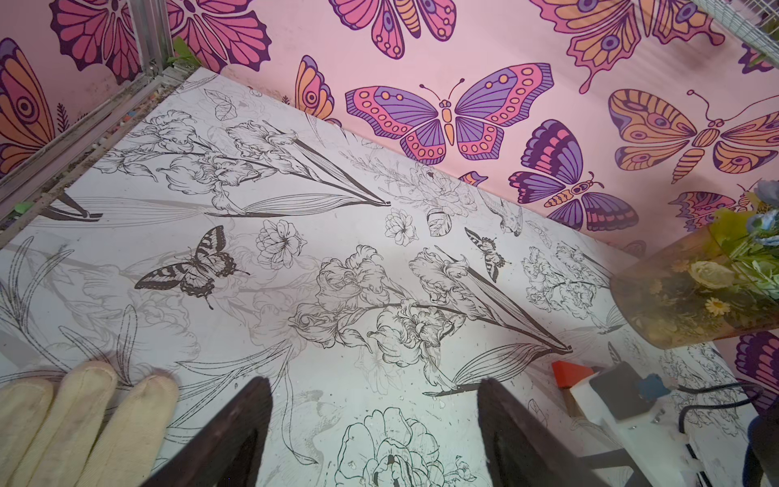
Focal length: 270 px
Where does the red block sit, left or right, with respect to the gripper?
I'd say right.
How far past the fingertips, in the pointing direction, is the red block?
Approx. 19.0cm.
